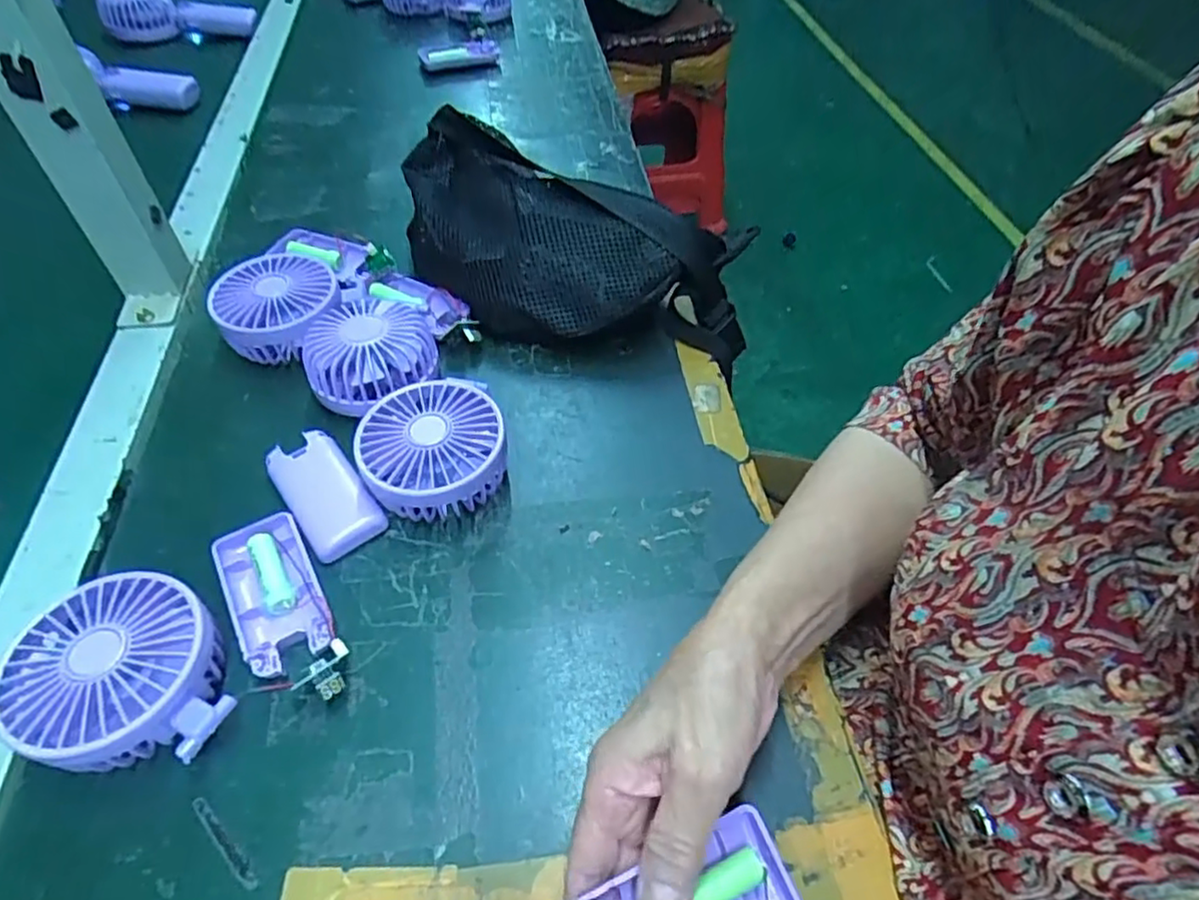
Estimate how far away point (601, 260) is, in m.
0.460
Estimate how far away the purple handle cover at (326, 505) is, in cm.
40.2
